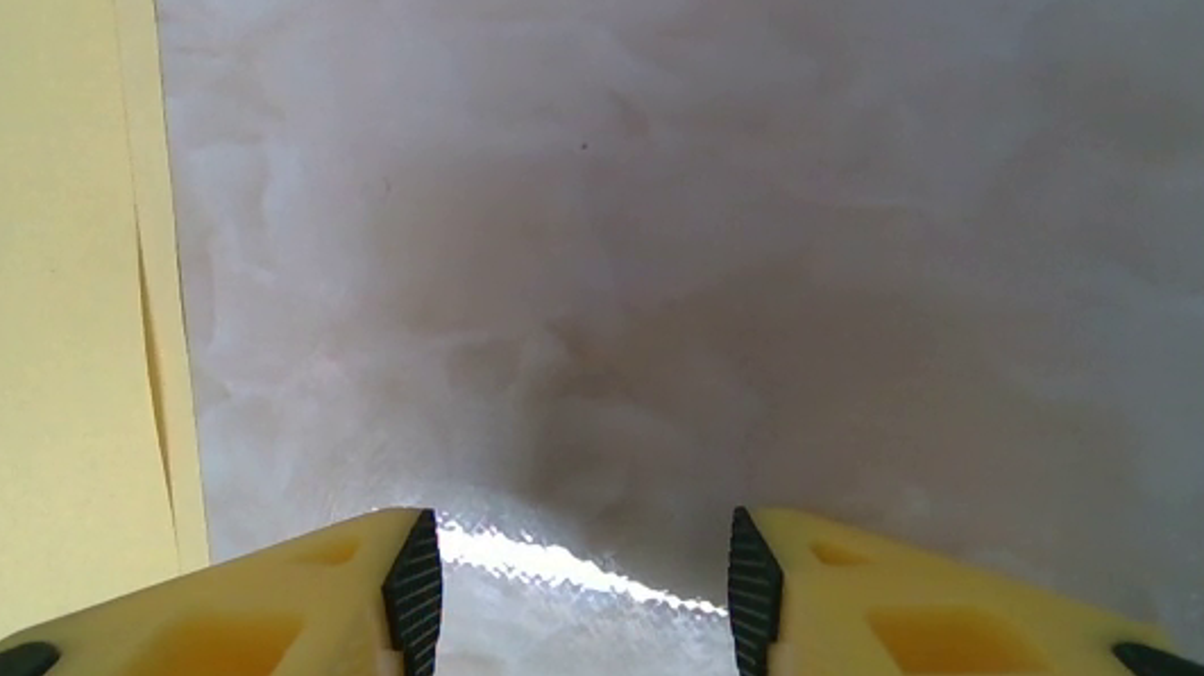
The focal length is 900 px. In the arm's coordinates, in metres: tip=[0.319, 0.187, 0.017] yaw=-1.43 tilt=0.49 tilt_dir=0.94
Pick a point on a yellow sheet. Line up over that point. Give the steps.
Yellow sheet: pixel (23, 398)
Spot straight below the gripper: (611, 518)
Offset right in the image: about -0.089 m
Offset up in the image: about 0.005 m
Image right, in the arm's axes = (cos(yaw), sin(yaw)) = (cos(-1.43), sin(-1.43)) = (0.140, -0.990)
Image up, in the arm's axes = (-sin(yaw), cos(yaw)) = (0.990, 0.140)
Move = offset right * image right + offset up * image up = -0.089 * (0.140, -0.990) + 0.005 * (0.990, 0.140) = (-0.008, 0.089) m
Goal = tip + move = (0.319, 0.187) + (-0.008, 0.089) = (0.311, 0.276) m
Distance to move = sqrt((-0.008)^2 + 0.089^2) = 0.089 m
Lined up before the move (within 0.02 m)? 0.089 >= 0.02, so no
